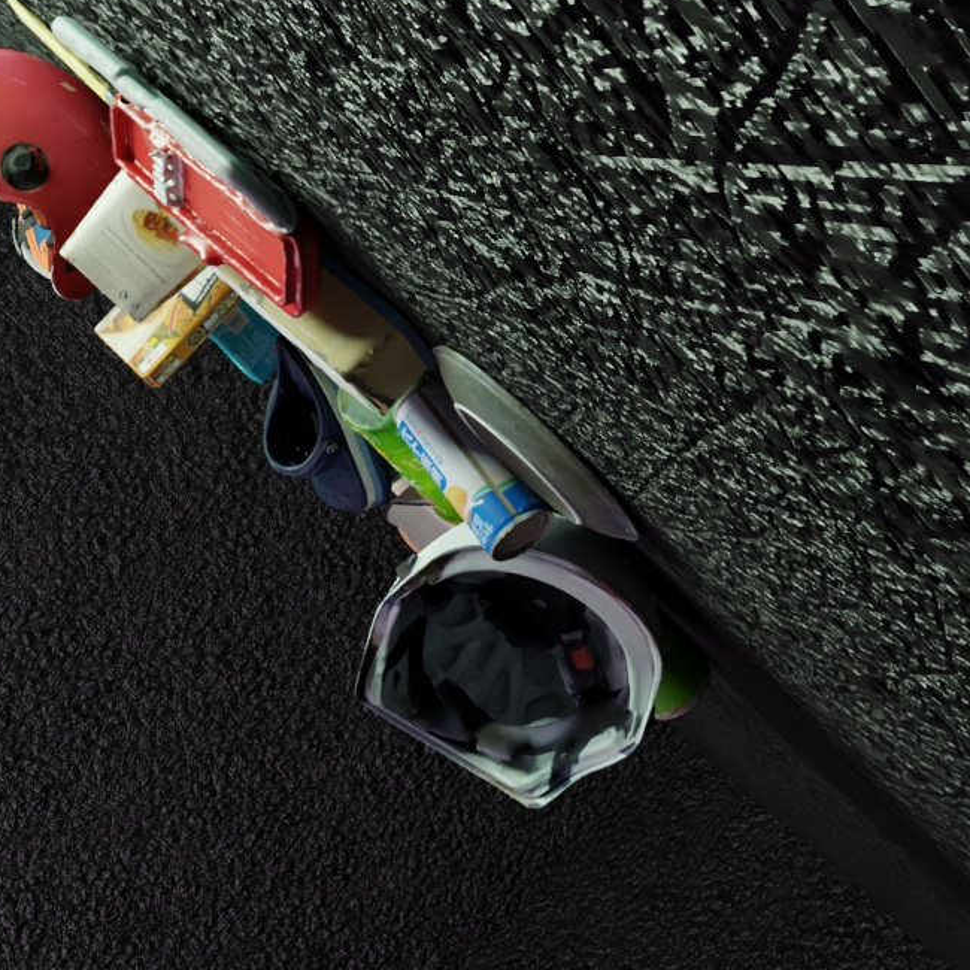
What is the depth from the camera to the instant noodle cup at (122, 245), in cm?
104.0
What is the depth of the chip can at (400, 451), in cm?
112.4
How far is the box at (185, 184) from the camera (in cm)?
86.3
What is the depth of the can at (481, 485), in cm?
97.0
